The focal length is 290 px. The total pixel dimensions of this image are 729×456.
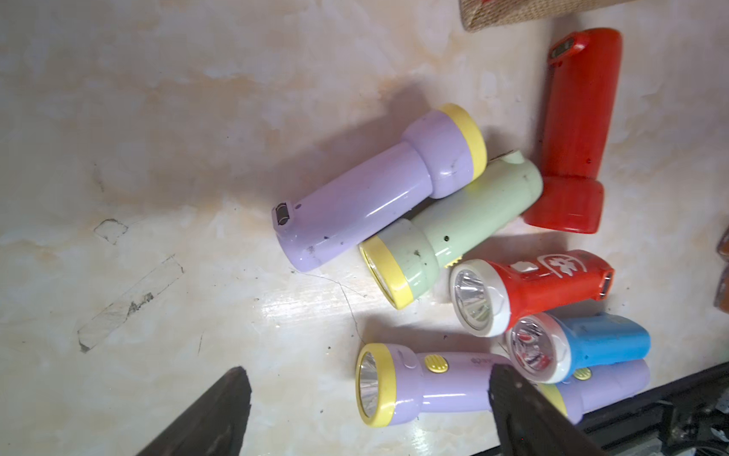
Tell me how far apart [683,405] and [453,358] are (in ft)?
1.06

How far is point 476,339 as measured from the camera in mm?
233

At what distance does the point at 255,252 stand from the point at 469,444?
0.25m

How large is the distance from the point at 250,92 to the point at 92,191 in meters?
0.09

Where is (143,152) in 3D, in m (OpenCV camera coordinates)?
(-0.116, -0.037, 0.150)

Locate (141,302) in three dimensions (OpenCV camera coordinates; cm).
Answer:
(-12.8, 4.0, 16.5)

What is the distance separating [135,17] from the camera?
13.8 cm

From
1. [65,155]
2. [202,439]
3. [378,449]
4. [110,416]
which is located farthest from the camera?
[378,449]

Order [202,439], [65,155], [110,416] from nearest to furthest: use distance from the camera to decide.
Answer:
[202,439]
[65,155]
[110,416]

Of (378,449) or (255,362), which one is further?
(378,449)

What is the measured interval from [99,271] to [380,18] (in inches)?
8.12

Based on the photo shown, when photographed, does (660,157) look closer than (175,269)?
No

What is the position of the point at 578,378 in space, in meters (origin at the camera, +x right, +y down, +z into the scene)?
(0.173, 0.113, 0.230)

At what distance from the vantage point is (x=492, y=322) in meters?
0.17

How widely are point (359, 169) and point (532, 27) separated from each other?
0.16 meters

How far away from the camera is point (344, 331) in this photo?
20.2cm

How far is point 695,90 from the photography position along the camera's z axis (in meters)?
0.24

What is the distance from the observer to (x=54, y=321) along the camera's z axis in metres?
0.16

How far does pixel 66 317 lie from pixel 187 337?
6.0 centimetres

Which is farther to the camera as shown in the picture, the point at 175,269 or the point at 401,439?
the point at 401,439

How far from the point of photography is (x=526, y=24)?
19.1cm

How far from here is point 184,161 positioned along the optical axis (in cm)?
15.6

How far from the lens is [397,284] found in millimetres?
154
